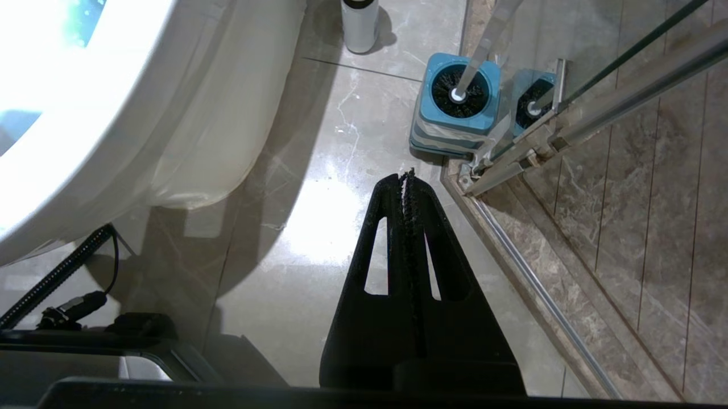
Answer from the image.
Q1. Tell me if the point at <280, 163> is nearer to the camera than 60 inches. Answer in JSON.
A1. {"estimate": true}

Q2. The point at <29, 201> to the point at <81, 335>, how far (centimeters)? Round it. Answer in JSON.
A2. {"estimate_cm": 26}

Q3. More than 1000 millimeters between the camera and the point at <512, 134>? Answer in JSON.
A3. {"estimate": false}

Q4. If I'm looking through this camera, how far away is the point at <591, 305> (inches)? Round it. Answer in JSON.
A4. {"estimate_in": 23}

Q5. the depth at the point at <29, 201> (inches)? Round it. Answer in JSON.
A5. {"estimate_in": 9}

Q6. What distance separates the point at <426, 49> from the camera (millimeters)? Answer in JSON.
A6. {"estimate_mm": 690}

